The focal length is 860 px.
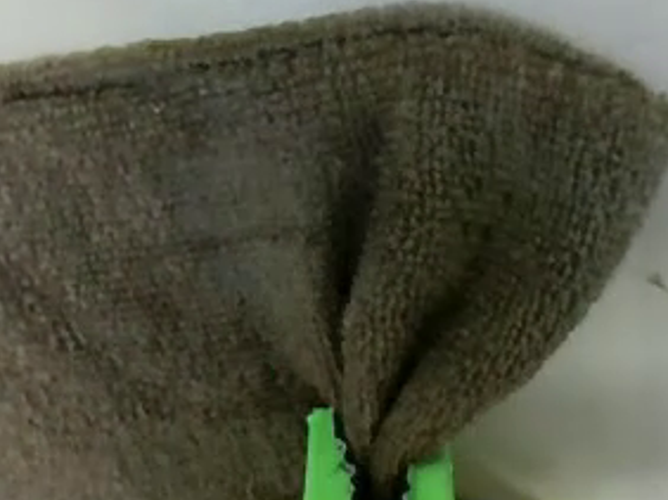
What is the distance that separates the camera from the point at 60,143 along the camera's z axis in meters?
0.140

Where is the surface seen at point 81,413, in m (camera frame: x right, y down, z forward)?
(-0.047, 0.031, 0.156)

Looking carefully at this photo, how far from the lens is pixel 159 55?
13.6cm

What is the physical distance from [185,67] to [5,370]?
0.223 ft

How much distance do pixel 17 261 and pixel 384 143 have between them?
0.069m

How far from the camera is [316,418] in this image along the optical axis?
143 mm

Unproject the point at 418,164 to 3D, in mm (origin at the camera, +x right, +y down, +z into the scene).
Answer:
(13, -13, 134)

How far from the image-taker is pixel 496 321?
13.8 cm

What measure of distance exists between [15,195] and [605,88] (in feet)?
0.330

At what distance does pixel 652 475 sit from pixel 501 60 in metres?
0.085

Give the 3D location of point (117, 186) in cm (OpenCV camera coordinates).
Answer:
(-3.6, -1.1, 14.2)

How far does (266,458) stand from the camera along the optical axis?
0.156 meters

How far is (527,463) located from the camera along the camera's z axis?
15.7 centimetres

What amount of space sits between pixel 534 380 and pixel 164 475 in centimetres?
7.1

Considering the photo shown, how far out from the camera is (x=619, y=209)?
134 mm

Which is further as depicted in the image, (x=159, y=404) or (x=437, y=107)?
(x=159, y=404)

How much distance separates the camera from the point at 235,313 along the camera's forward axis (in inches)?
5.79

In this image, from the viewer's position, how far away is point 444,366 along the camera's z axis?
138 millimetres

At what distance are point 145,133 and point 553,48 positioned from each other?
6.7cm
